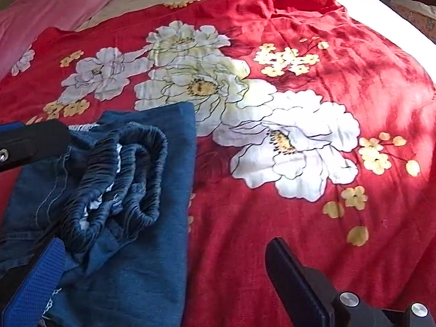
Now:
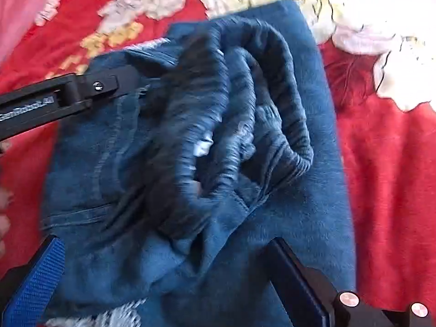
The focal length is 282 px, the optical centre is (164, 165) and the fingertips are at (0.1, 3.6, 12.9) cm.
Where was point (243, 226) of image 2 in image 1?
[119, 252]
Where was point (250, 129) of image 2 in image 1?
[120, 197]
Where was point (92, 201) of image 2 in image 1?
[33, 226]
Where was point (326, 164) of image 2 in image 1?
[172, 220]
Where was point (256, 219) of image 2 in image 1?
[126, 248]
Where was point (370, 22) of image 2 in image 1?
[250, 118]
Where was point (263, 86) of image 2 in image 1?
[143, 169]
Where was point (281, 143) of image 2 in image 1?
[133, 207]
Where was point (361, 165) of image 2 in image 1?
[204, 222]
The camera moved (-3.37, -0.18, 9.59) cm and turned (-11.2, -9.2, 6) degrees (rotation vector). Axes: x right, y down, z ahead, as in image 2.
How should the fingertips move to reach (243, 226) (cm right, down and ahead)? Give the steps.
In image 1: (119, 252)
Lens distortion: too large to triangulate
Estimated depth ≈ 12.6 cm
Right of the camera ≈ 3.7 cm
Down from the camera ≈ 2.9 cm
From the fingertips = (right, down, depth) − fingertips = (3.7, 2.9, 12.6) − (0.1, 3.6, 12.9) = (3.6, -0.7, -0.3) cm
Between the fingers? maybe
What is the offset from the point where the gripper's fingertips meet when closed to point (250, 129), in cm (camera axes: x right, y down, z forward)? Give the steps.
In image 1: (120, 197)
Lens distortion: small
Without the rotation = (120, 197) rotated by (11.2, 9.2, -6) degrees = (166, 144)
Parallax in x = 166 − 250 = -84 px
Pixels from centre = 166 − 164 = 2 px
Depth = (focal length × move right − pixels from centre × move ahead) ÷ parallax = (282 × (-3.37) − 2 × 9.59) ÷ (-84) = (-950.34 − 19.18) ÷ (-84) = -969.52 ÷ (-84) = 11.5 cm
Right of the camera = (x − centre x) × depth ÷ focal length = (250 − 164) × 11.5 ÷ 282 = 3.5 cm
Down from the camera = (y − centre y) × depth ÷ focal length = (129 − 165) × 11.5 ÷ 282 = -1.5 cm
From the fingertips = (right, down, depth) − fingertips = (3.5, -1.5, 11.5) − (0.1, 3.6, 12.9) = (3.4, -5.1, -1.4) cm
Between the fingers? no
